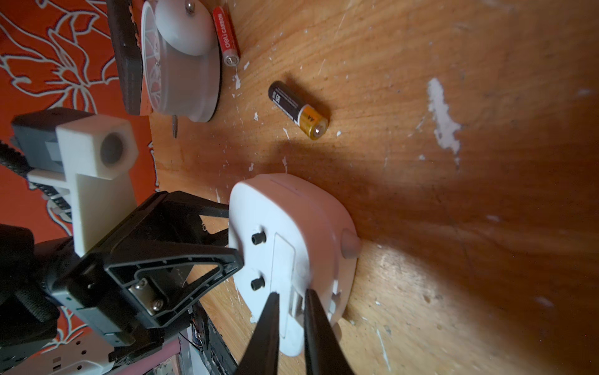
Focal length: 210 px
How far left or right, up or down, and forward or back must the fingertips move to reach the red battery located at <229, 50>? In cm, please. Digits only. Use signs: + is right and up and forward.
(-5.7, 10.3, 14.9)
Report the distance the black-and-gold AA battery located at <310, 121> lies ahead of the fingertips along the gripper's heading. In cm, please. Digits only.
5.8
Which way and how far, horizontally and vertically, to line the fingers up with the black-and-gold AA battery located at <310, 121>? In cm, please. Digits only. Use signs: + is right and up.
(0.9, 6.4)
